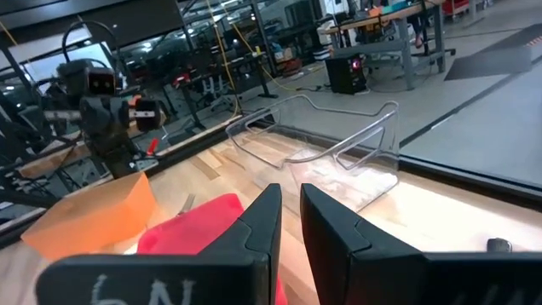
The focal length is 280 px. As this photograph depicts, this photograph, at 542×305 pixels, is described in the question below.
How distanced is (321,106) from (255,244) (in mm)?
3565

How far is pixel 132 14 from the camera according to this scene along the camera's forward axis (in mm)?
4170

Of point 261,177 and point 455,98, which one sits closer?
point 261,177

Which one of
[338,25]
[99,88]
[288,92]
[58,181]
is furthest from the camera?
[288,92]

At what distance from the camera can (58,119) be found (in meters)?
0.451

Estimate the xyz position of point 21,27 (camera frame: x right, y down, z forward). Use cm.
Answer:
(-347.3, -173.8, 380.3)

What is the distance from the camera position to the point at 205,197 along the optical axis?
0.508 meters

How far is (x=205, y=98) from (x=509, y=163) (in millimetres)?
4344

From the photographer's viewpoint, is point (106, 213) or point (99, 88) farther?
point (99, 88)

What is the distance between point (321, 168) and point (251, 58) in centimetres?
478.3

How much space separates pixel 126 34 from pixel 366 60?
358.0 cm

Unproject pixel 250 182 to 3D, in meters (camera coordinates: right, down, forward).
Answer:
(-0.036, 0.055, 0.503)

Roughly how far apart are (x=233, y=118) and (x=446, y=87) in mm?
2733

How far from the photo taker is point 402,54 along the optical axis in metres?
3.038

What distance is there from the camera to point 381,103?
2.963 meters

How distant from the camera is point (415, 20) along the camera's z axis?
10.158ft

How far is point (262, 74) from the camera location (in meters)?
4.873

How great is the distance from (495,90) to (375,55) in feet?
5.307

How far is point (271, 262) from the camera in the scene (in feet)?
0.215

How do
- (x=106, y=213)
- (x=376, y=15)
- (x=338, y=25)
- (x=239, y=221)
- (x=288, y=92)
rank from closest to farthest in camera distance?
(x=239, y=221), (x=106, y=213), (x=376, y=15), (x=338, y=25), (x=288, y=92)

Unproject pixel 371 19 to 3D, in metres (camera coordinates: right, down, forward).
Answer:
(1.150, -1.531, 3.149)

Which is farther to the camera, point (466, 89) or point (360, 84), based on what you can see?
point (360, 84)

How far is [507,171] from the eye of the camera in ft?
4.976
